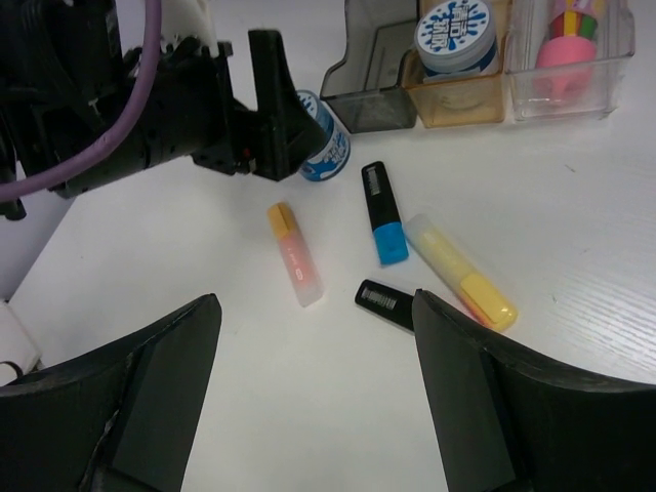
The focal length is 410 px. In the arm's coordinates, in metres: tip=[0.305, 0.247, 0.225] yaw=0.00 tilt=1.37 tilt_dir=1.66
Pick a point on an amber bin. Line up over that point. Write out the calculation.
Amber bin: at (473, 99)
Spot straight below the gripper: (440, 381)
Gap right in the image ~ 0.069 m
Gap up in the image ~ 0.216 m
Image right, in the arm's axes = (cos(yaw), sin(yaw)) = (cos(0.00), sin(0.00)) = (1.000, 0.000)
Image up, in the arm's axes = (-sin(yaw), cos(yaw)) = (0.000, 1.000)
Move = gap right * image right + gap up * image up = 0.069 * (1.000, 0.000) + 0.216 * (0.000, 1.000) = (0.069, 0.216) m
New position = tip + move = (0.305, 0.247) + (0.069, 0.216) = (0.374, 0.463) m
Length of the move = sqrt(0.069**2 + 0.216**2) = 0.227 m
Lined up before the move (within 0.02 m)? 0.227 >= 0.02, so no
